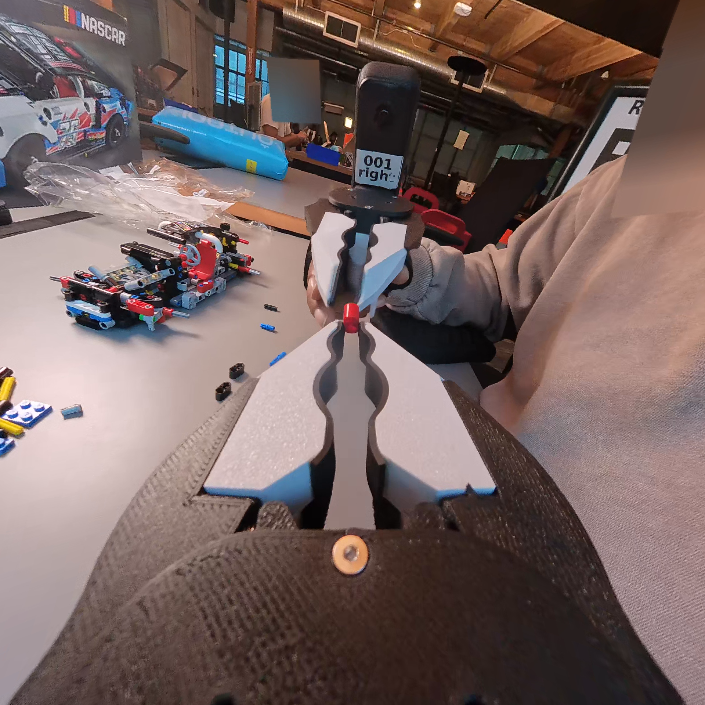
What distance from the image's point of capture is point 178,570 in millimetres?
48

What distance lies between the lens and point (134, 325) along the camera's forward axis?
0.919ft

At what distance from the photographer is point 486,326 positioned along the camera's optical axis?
405mm

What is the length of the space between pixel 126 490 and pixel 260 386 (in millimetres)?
139

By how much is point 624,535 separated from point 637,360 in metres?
0.105

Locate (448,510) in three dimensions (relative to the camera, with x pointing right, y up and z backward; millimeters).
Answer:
(20, -33, -61)

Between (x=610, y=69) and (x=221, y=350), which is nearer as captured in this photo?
(x=221, y=350)

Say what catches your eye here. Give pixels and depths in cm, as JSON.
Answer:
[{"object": "small red Lego connector", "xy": [350, 314], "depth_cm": 14.0}, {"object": "partly built Lego car chassis", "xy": [152, 274], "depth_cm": 29.2}]

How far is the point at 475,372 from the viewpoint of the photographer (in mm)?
373

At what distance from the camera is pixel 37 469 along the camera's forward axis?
163mm

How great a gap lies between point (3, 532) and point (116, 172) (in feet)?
1.983

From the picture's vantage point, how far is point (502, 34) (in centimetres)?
452.7

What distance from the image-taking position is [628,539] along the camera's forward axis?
0.542 feet

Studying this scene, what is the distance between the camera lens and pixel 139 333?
0.274m

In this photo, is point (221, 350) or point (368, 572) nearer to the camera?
point (368, 572)

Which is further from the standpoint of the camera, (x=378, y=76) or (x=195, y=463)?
(x=378, y=76)

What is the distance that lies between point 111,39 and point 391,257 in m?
0.635

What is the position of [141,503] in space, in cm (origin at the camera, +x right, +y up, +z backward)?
(-4.3, -3.1, -6.1)
